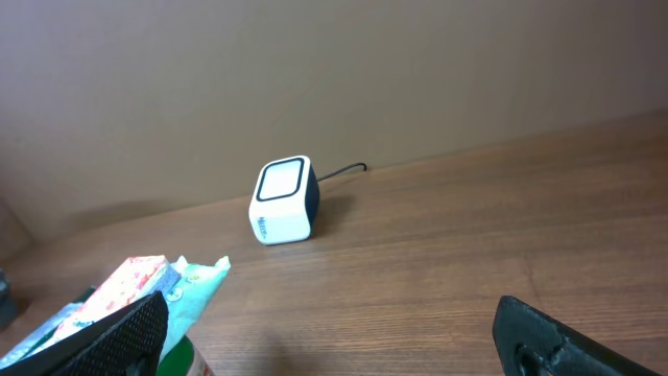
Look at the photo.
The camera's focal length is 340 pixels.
> For this image, determine the depth of the surface at (x=222, y=194). Answer in millimetres. Answer in a sentence.
The surface at (x=222, y=194) appears at a camera distance of 721 mm.
> Along the viewing direction, how far away is the surface at (x=644, y=200), in millimetres? Answer in a sentence.
From the viewpoint of this photo, the surface at (x=644, y=200) is 352 mm away.
> Taking depth into account, what's the distance between the surface at (x=223, y=322) and the surface at (x=130, y=328), in millimetres? Answer in a sentence.
Going straight from the surface at (x=223, y=322) to the surface at (x=130, y=328) covers 341 mm.
> Depth order question: does the surface at (x=223, y=322) come after the surface at (x=286, y=165) going away from the camera?
No.
> If I'm looking through this camera, how far away is the surface at (x=613, y=174), in millimetres? Answer in a sentence.
Seen from the camera, the surface at (x=613, y=174) lies at a depth of 403 mm.
> please estimate depth for the surface at (x=130, y=328)
Answer in millimetres. Answer in a sentence.
The camera's distance to the surface at (x=130, y=328) comes out to 78 mm.
